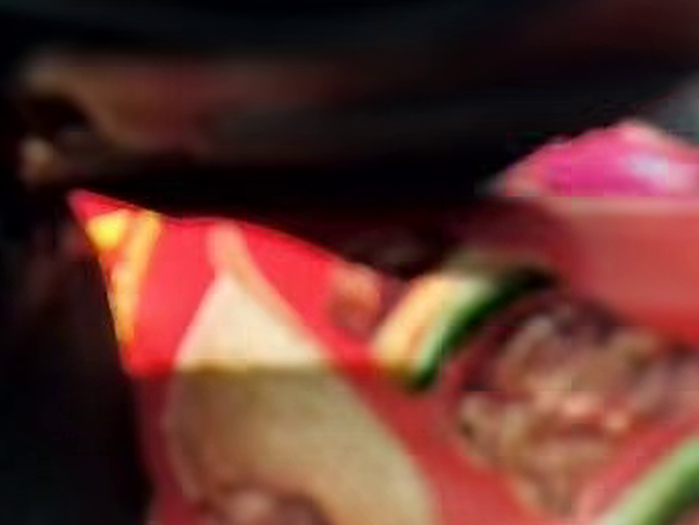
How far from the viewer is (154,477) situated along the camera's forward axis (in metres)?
0.078

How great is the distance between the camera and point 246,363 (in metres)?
0.075

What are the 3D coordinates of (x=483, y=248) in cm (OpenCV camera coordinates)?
(1.6, -0.2, 7.4)

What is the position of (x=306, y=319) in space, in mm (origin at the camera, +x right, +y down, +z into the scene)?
(-5, 7, 75)

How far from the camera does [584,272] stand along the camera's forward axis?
0.071 meters

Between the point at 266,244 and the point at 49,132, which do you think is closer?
the point at 49,132

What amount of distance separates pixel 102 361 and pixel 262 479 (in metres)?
0.025

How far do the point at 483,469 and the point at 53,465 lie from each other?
4.9 centimetres

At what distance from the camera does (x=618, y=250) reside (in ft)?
0.233

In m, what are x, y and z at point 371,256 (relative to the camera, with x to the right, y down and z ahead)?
(0.003, -0.001, 0.075)

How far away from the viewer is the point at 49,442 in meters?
0.063

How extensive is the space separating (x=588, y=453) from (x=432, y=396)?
0.018 metres

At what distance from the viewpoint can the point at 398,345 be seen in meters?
0.073

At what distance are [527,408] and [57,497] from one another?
5.4cm

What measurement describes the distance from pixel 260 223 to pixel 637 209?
0.043 m

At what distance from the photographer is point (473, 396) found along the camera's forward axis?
72mm

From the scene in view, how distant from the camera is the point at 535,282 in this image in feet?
0.237

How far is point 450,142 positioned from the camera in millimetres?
64

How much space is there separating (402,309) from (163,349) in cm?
3.1

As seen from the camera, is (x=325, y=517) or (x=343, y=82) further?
(x=325, y=517)

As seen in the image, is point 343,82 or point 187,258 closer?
point 343,82
